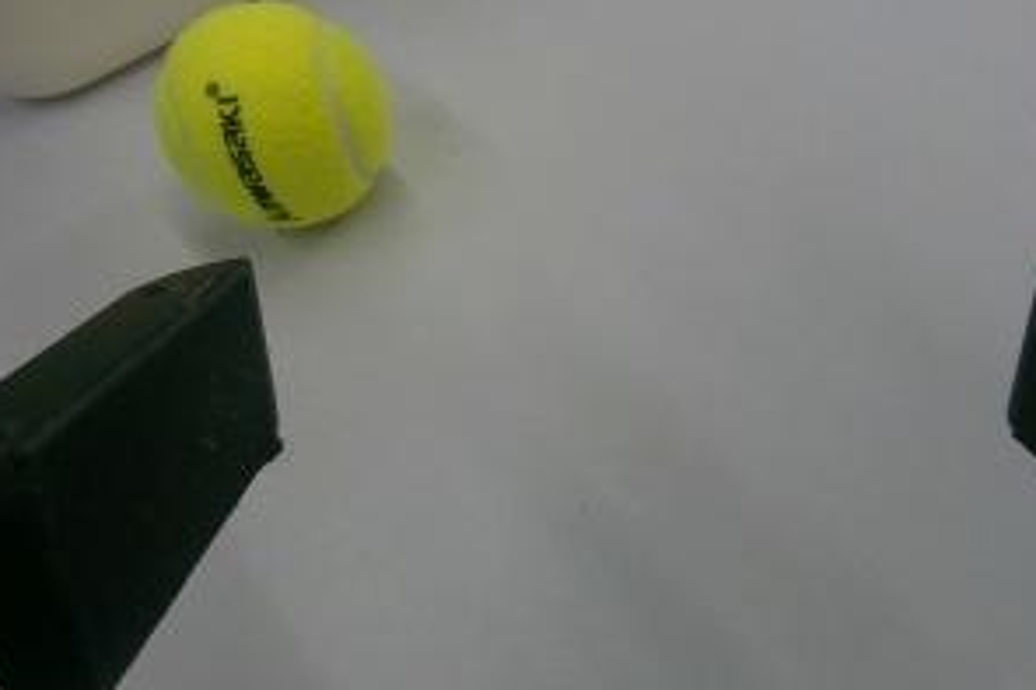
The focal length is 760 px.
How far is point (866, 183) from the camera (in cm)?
25.1
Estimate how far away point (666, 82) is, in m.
0.286
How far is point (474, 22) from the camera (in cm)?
31.5
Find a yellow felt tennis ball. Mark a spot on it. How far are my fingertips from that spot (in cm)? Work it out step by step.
Where the fingertips would meet: at (646, 341), depth ≈ 11.2 cm
Yellow felt tennis ball: at (274, 110), depth ≈ 20.4 cm
Ahead = object depth - fingertip depth = 20.4 - 11.2 = 9.2 cm
Right of the fingertips ≈ -9.3 cm
Down from the fingertips ≈ -5.7 cm
Distance = √(ahead² + right² + down²) = √(9.2² + (-9.3)² + (-5.7)²) = 14.3 cm
